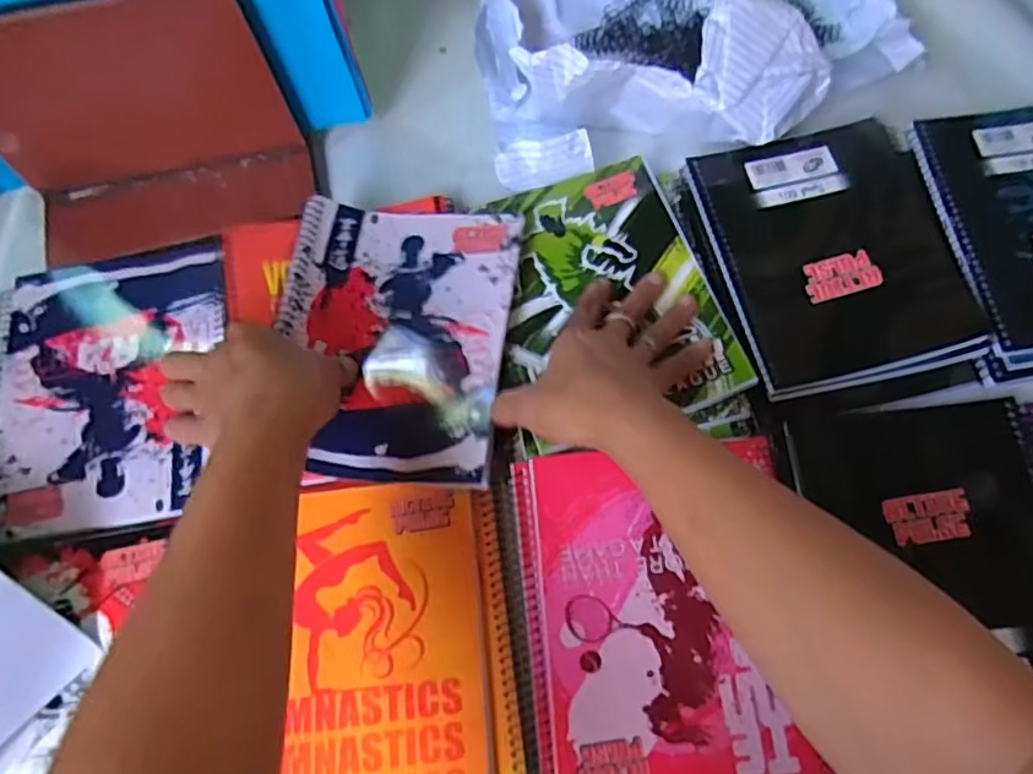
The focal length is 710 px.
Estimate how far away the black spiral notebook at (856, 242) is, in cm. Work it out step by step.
Opposite edges: (797, 137), (884, 381)
Physical size: about 17.8 cm
Size in pixels = sqrt((884 - 797)^2 + (381 - 137)^2) = 259 px
Depth = focal length * physical size / size in pixels = 710 * 17.8 / 259 = 48.8 cm
